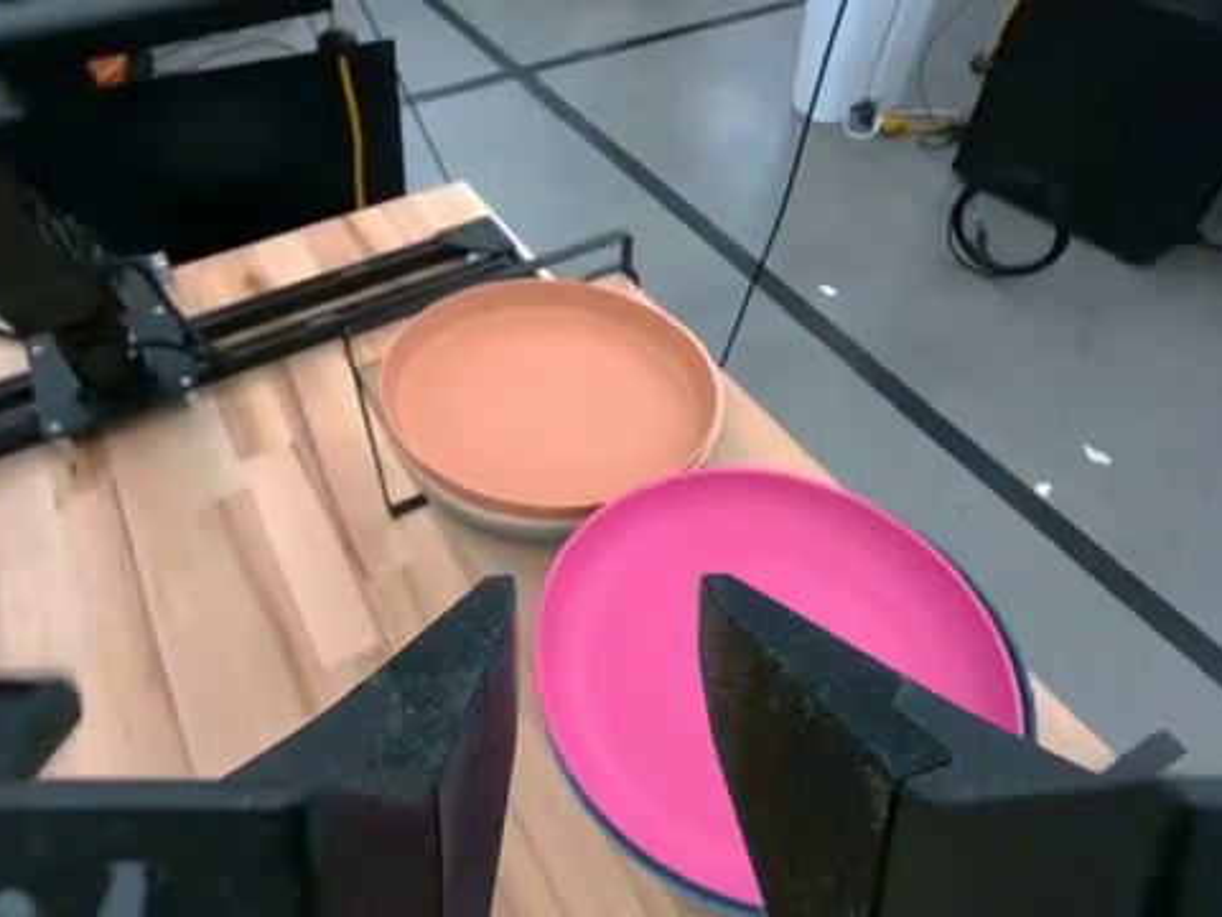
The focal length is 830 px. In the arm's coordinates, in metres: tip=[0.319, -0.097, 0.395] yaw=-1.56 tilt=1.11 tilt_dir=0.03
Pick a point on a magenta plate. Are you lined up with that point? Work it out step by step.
Magenta plate: at (678, 638)
Where the gripper would land if lowered vertically: below the picture
Error right in the picture ≈ 0.039 m
Error up in the picture ≈ 0.127 m
Picture right, in the arm's axes = (cos(yaw), sin(yaw)) = (cos(-1.56), sin(-1.56)) = (0.011, -1.000)
Picture up, in the arm's axes = (-sin(yaw), cos(yaw)) = (1.000, 0.011)
Move = error right * picture right + error up * picture up = 0.039 * (0.011, -1.000) + 0.127 * (1.000, 0.011) = (0.127, -0.038) m
Target = tip + move = (0.319, -0.097) + (0.127, -0.038) = (0.446, -0.135) m
Distance to move = sqrt(0.127^2 + (-0.038)^2) = 0.133 m
Lined up (within 0.02 m)? 0.133 >= 0.02, so no
